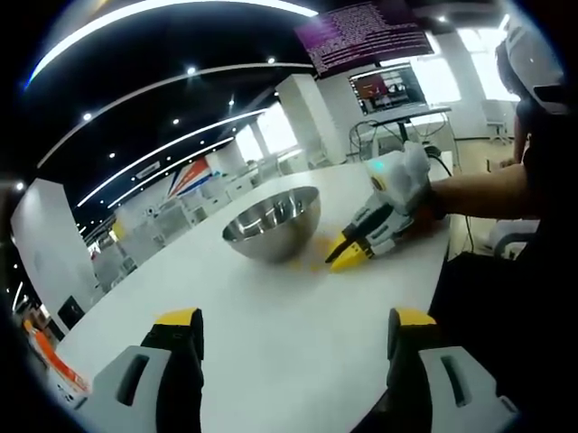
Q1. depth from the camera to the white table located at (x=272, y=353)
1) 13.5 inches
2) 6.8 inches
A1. 2) 6.8 inches

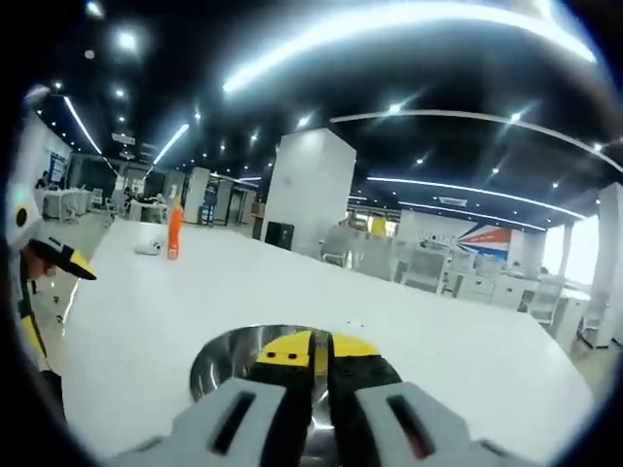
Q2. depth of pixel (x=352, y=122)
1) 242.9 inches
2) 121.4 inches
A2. 2) 121.4 inches

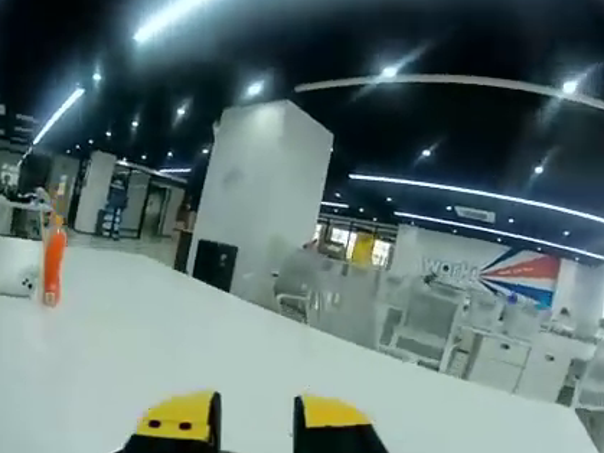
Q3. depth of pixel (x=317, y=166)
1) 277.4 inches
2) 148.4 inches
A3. 2) 148.4 inches

